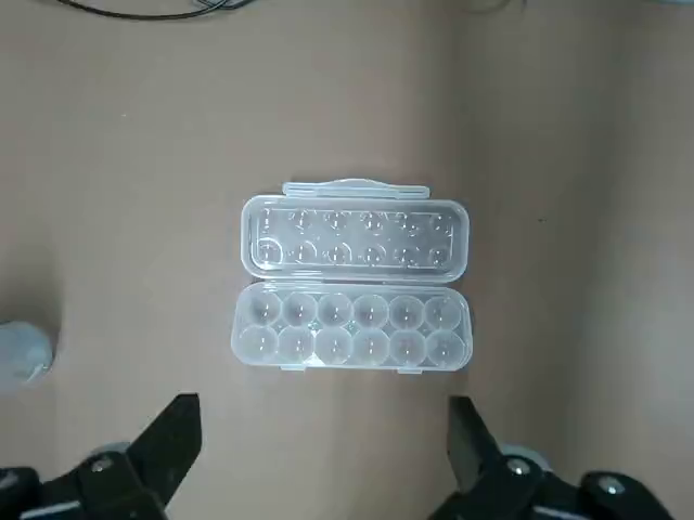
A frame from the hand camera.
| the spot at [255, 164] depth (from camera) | 571 millimeters. |
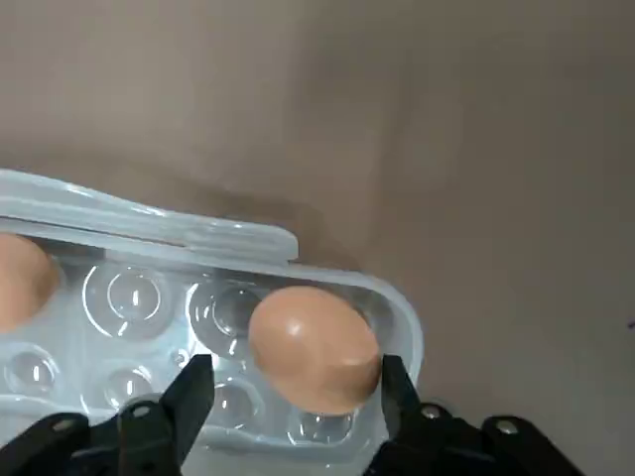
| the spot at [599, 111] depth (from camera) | 153 millimeters. |
